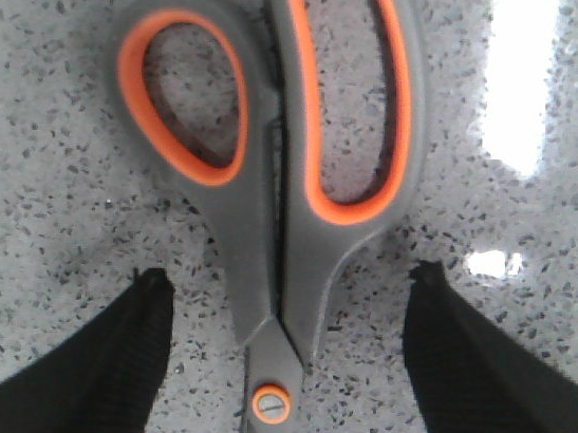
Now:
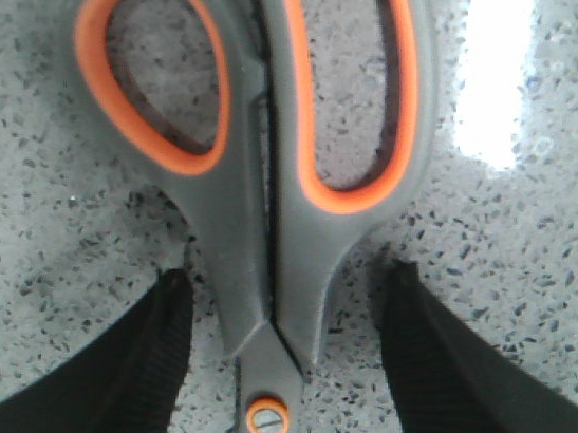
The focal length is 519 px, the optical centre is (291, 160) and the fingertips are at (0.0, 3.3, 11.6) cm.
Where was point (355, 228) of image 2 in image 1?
[354, 239]
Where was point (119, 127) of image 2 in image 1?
[150, 140]
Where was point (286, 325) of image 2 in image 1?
[290, 321]
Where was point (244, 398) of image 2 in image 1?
[251, 385]
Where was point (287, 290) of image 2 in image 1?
[291, 290]
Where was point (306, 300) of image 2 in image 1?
[309, 300]
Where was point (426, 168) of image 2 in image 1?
[417, 188]
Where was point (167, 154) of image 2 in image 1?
[191, 166]
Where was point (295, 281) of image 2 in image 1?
[299, 283]
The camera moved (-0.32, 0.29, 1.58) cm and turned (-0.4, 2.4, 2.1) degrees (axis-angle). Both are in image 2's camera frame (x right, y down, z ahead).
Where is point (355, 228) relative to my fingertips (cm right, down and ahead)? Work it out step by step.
In image 1: (354, 239)
Lens distortion: small
With the camera's turn undone = (354, 239) rotated by (0.4, -2.4, -2.1) degrees = (335, 233)
Shift in x = 335 - 355 = -20 px
Pixels from centre = 335 - 291 = 44 px
Depth = (focal length * move right - pixels from centre * move ahead) / shift = (519 * (-0.32) - 44 * 1.58) / (-20) = (-166.08 - 69.52) / (-20) = -235.6 / (-20) = 11.8 cm
Right of the camera = (x - centre x) * depth / focal length = (355 - 291) * 11.8 / 519 = 1.5 cm
Down from the camera = (y - centre y) * depth / focal length = (228 - 160) * 11.8 / 519 = 1.5 cm
From the fingertips = (right, down, depth) - fingertips = (1.5, 1.5, 11.8) - (0.0, 3.3, 11.6) = (1.5, -1.8, 0.2) cm
If I closed now, would that point be between the fingertips? maybe
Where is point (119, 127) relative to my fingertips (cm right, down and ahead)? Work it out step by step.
In image 1: (150, 140)
Lens distortion: small
With the camera's turn undone = (150, 140) rotated by (0.4, -2.4, -2.1) degrees = (126, 142)
Shift in y = 142 - 127 = 15 px
Pixels from centre = 142 - 160 = -18 px
Depth = (focal length * move down - pixels from centre * move ahead) / shift = (519 * 0.29 - (-18) * 1.58) / 15 = (150.51 - (-28.44)) / 15 = 178.95 / 15 = 11.9 cm
Right of the camera = (x - centre x) * depth / focal length = (119 - 291) * 11.9 / 519 = -3.9 cm
Down from the camera = (y - centre y) * depth / focal length = (127 - 160) * 11.9 / 519 = -0.8 cm
From the fingertips = (right, down, depth) - fingertips = (-3.9, -0.8, 11.9) - (0.0, 3.3, 11.6) = (-3.9, -4.1, 0.3) cm
If I closed now, would that point be between the fingertips? no
